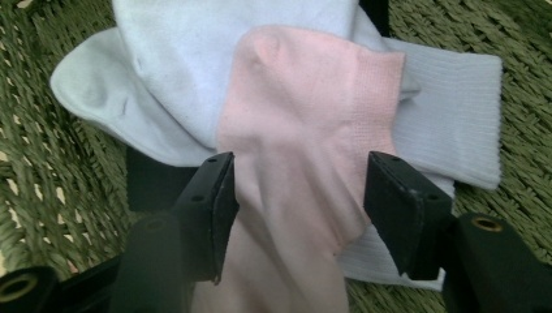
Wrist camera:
how far away is the white socks near (176, 67) from the camera in this shot
(Unit: cm) Number only.

13.1

Could you estimate how far the pink sock near (306, 118) is from the camera in cm? Number only.

11.5

Please determine how far apart the spot at pixel (259, 217) and the spot at pixel (497, 125) are. (Unit: cm) Number only.

11.9

Between the spot at pixel (386, 183) and the white socks near (176, 67), what's the distance in cm? Number only.

10.4

Give me the range from the camera to the spot at pixel (149, 202). (Unit: cm) Number only.

14.8

Is the spot at pixel (497, 125) less than 18 cm out from the lens? Write 1 for yes and 0 for no.

1

Out of the spot at pixel (386, 183) and the spot at pixel (353, 258), which is closer in?

spot at pixel (386, 183)

Need depth of the spot at pixel (520, 46) from the camera. (Unit: cm) Number only.

15.0

